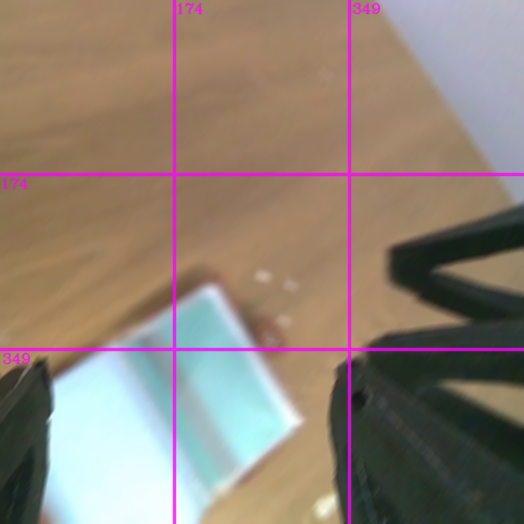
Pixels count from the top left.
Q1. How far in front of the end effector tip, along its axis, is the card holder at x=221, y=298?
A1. Around 187 millimetres forward.

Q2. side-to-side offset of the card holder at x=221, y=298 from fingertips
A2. Maybe 20 millimetres right.

